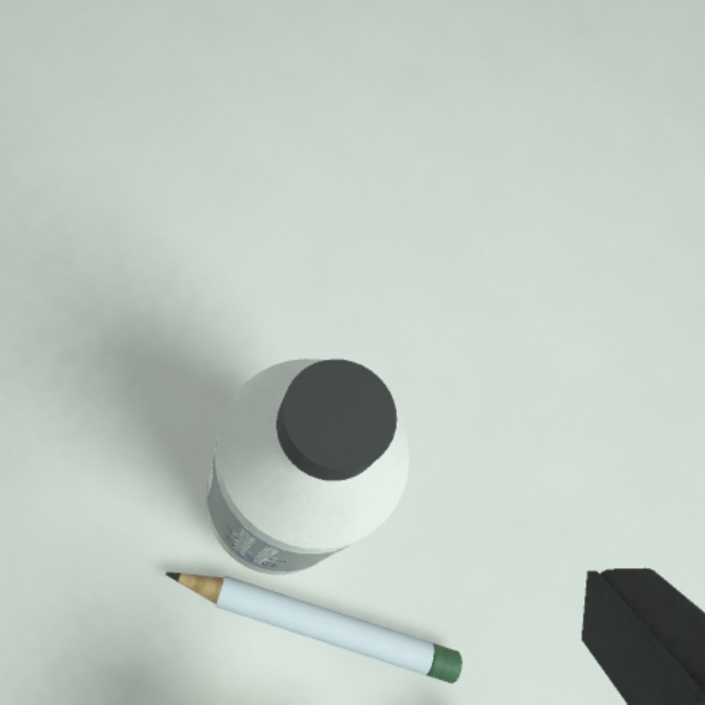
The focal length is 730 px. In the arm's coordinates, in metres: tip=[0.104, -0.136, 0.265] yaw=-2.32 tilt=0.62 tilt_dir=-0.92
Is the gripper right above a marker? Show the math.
Marker: pixel (326, 624)
Where the gripper would land, going straight down: (211, 631)
Offset right in the picture ≈ 0.043 m
Offset up in the picture ≈ 0.002 m
Picture right, in the arm's axes = (cos(yaw), sin(yaw)) = (cos(-2.32), sin(-2.32)) = (-0.681, -0.732)
Picture up, in the arm's axes = (-sin(yaw), cos(yaw)) = (0.732, -0.681)
Move = offset right × picture right + offset up × picture up = 0.043 × (-0.681, -0.732) + 0.002 × (0.732, -0.681) = (-0.028, -0.033) m
Goal = tip + move = (0.104, -0.136) + (-0.028, -0.033) = (0.076, -0.169) m
Distance to move = √((-0.028)² + (-0.033)²) = 0.043 m
Lined up (within 0.02 m)? 0.043 ≥ 0.02, so no
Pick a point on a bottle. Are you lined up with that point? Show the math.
Bottle: pixel (304, 464)
Where the gripper would land, going straight down: (211, 631)
Offset right in the picture ≈ 0.019 m
Offset up in the picture ≈ 0.038 m
Picture right, in the arm's axes = (cos(yaw), sin(yaw)) = (cos(-2.32), sin(-2.32)) = (-0.681, -0.732)
Picture up, in the arm's axes = (-sin(yaw), cos(yaw)) = (0.732, -0.681)
Move = offset right × picture right + offset up × picture up = 0.019 × (-0.681, -0.732) + 0.038 × (0.732, -0.681) = (0.015, -0.040) m
Goal = tip + move = (0.104, -0.136) + (0.015, -0.040) = (0.119, -0.176) m
Distance to move = √(0.015² + (-0.040)²) = 0.043 m
Lined up (within 0.02 m)? 0.043 ≥ 0.02, so no
